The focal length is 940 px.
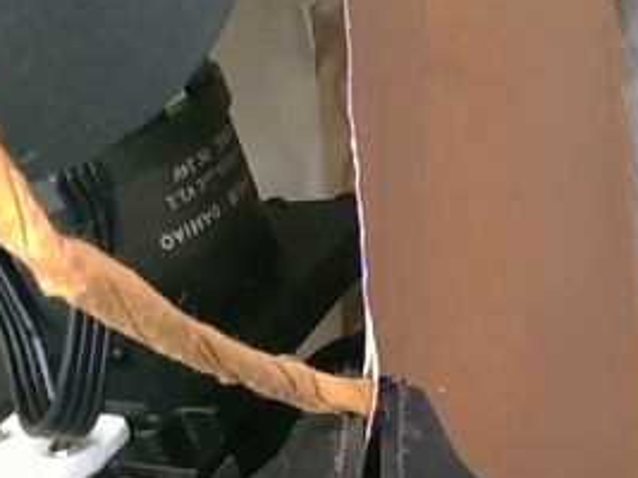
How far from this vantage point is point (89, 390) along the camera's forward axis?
0.545 ft

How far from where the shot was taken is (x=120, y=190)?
167 mm

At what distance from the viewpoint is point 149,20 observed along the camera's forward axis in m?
0.137

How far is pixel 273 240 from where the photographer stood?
0.641 feet

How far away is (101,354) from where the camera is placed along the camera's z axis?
0.550 ft

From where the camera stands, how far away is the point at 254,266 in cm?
18.8

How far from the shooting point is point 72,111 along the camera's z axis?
135 mm

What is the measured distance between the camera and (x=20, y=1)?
132 millimetres

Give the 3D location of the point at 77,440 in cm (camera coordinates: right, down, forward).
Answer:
(-4.2, 3.6, 16.6)

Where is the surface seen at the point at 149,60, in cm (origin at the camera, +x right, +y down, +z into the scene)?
(-2.4, -2.5, 13.7)

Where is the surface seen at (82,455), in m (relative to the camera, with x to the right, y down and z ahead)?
(-0.041, 0.037, 0.162)

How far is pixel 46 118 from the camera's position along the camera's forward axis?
0.438 ft
